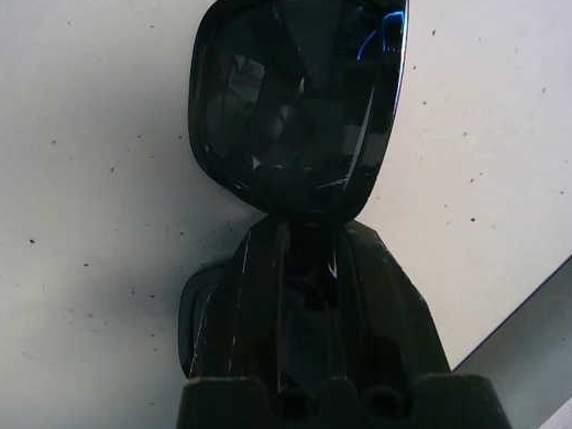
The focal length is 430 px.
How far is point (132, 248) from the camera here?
124 millimetres

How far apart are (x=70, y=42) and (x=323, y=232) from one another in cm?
7.9

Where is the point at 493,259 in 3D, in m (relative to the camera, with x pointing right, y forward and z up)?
(0.077, 0.165, -0.016)

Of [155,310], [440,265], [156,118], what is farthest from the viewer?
[440,265]

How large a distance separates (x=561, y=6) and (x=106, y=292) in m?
0.164

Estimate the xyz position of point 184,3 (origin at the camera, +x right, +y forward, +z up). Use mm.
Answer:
(-25, 104, 53)

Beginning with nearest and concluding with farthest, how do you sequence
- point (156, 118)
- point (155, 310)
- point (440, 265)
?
point (156, 118) < point (155, 310) < point (440, 265)

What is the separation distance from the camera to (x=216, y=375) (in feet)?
0.245

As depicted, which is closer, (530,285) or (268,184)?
(268,184)

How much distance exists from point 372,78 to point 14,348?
0.125m

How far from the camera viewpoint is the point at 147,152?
0.115 meters

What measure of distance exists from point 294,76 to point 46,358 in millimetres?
110

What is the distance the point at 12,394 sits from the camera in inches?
5.12

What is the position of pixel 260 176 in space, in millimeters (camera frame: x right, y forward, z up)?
(-7, 113, 10)

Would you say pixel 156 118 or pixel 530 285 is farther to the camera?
pixel 530 285

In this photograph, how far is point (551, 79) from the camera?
5.67 inches

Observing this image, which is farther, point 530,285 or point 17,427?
point 530,285

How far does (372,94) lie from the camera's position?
102 millimetres

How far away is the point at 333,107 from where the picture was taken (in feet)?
0.345

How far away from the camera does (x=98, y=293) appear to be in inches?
4.96

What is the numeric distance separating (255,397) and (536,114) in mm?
135

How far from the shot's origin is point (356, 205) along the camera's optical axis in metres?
0.112

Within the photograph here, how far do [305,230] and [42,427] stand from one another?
107mm
